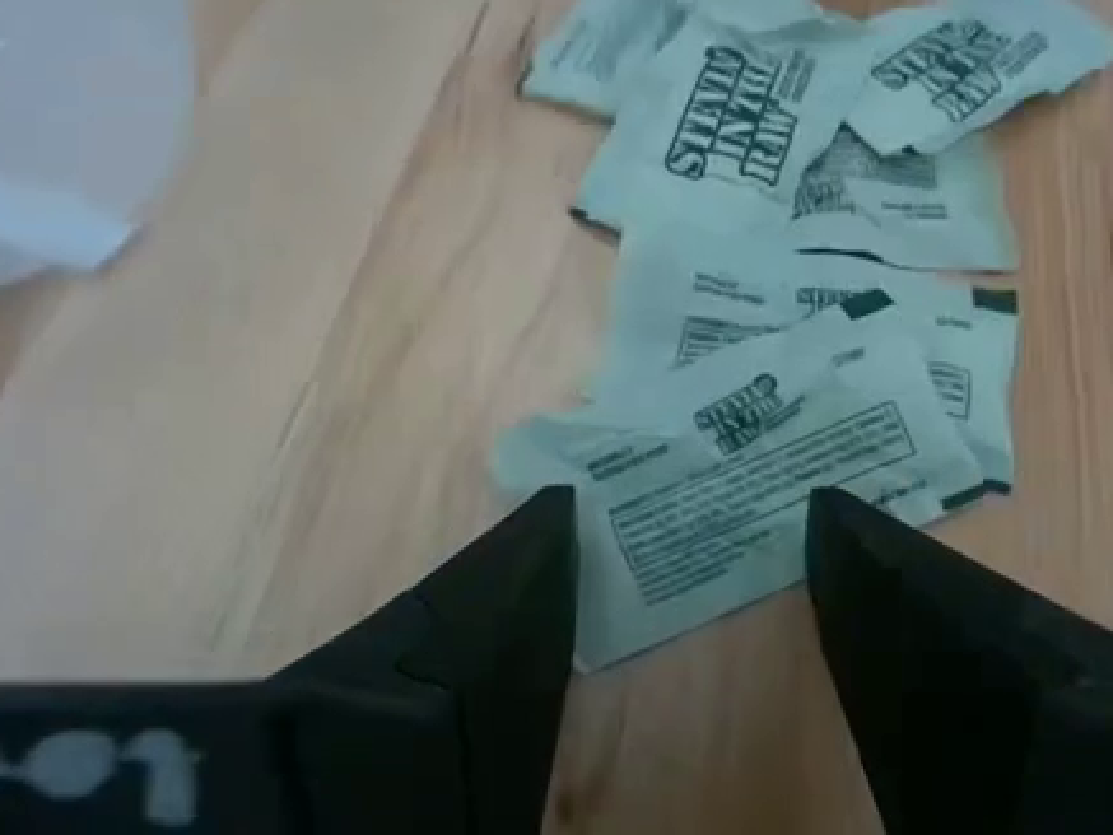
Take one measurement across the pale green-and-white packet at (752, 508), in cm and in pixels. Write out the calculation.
Real span ≈ 3.2 cm
Edges: (690, 368), (786, 584)
Apparent span = sqrt((786 - 690)^2 + (584 - 368)^2) = 236 px
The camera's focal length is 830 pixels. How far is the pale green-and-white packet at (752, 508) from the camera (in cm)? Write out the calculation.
Depth = focal length * real span / apparent span = 830 * 3.2 / 236 = 11.3 cm
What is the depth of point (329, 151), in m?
0.138
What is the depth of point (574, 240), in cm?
13.1
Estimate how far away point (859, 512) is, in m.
0.097
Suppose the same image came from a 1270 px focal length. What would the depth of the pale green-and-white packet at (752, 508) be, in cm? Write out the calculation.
Depth = focal length * real span / apparent span = 1270 * 3.2 / 236 = 17.2 cm
